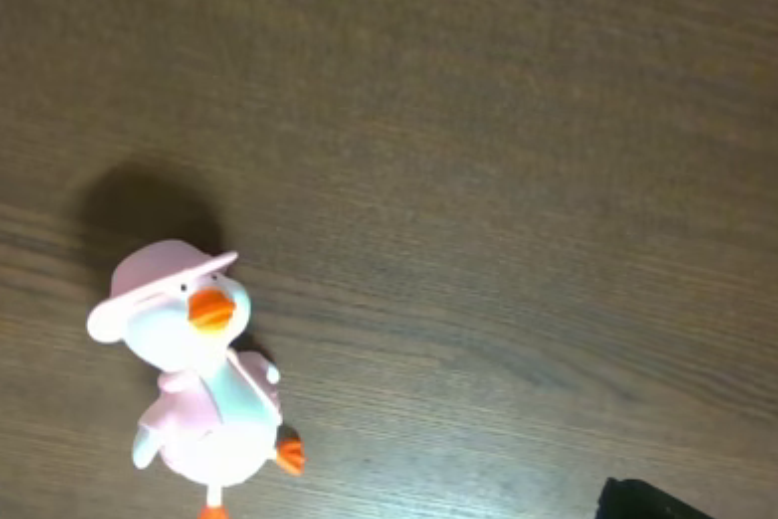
Laterally, the plush duck at (174, 311) lies away from the gripper tips by 50 mm to the left.
The approach-axis offset between the TCP and the plush duck at (174, 311) is 147 mm.
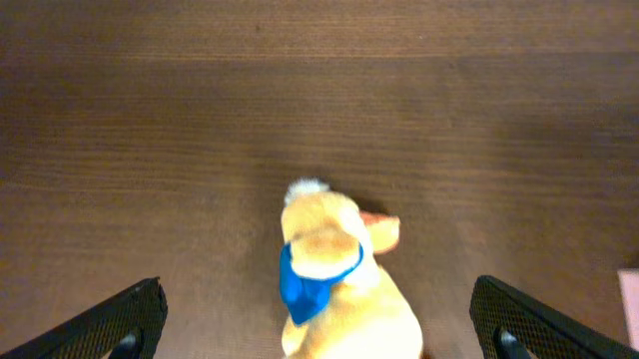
Laterally, the plush duck at (351, 320) lies away from the gripper tips by 15 mm to the right.
The approach-axis offset between the TCP and the plush duck at (351, 320) is 35 mm.
